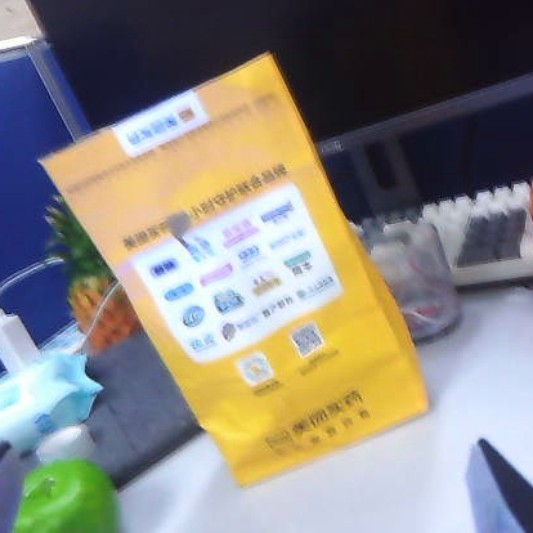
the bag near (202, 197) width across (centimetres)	15.5
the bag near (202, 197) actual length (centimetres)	27.0
